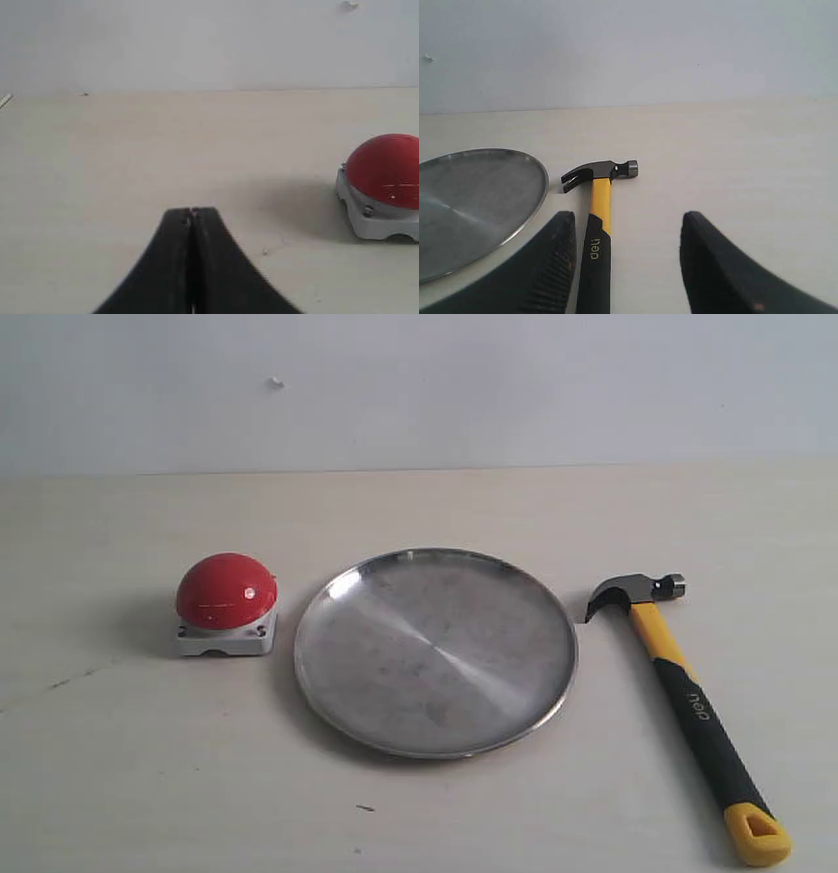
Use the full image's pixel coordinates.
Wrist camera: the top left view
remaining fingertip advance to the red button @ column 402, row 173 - 24.4cm
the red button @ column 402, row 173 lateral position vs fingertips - right: 18.0cm
